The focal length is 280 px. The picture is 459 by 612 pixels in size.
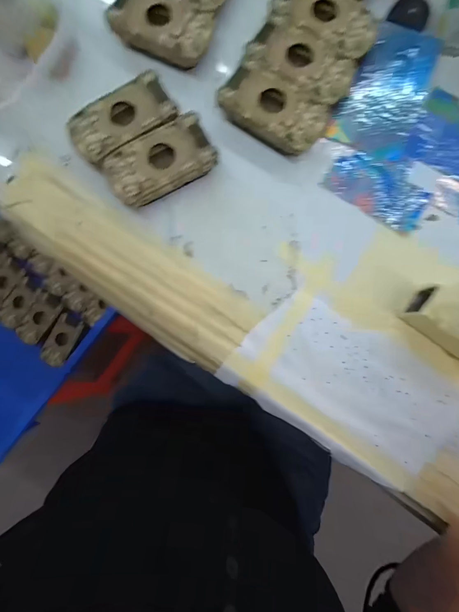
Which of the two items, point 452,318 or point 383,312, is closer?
point 452,318

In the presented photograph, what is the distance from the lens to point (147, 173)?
24.3 cm

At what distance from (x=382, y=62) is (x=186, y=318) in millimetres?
306

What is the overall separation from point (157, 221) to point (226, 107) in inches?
4.71

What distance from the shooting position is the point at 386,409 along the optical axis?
0.245 m

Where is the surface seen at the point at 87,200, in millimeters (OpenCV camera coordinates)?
(-133, -99, 264)

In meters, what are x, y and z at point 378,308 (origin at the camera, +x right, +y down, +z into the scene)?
(0.136, 0.002, 0.255)

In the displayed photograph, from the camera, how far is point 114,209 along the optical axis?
10.29 inches

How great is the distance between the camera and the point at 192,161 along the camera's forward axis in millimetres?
244

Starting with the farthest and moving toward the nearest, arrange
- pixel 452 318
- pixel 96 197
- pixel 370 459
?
pixel 96 197 → pixel 370 459 → pixel 452 318

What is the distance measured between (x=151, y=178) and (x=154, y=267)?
0.250ft

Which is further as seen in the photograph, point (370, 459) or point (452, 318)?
point (370, 459)

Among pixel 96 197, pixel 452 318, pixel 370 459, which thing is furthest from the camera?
pixel 96 197

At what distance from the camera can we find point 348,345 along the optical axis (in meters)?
0.250

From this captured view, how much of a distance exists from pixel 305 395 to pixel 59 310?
1.605 ft

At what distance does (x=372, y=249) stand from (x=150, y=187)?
20.6cm

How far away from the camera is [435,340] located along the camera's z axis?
9.83 inches

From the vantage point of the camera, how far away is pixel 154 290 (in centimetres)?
24.9

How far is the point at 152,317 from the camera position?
25.1 centimetres

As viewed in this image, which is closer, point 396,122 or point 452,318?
point 452,318

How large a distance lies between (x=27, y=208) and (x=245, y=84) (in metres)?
0.229

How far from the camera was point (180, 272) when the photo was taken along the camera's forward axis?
251 mm

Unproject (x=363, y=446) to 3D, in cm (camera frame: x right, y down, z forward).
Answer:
(11.5, 12.1, 24.1)
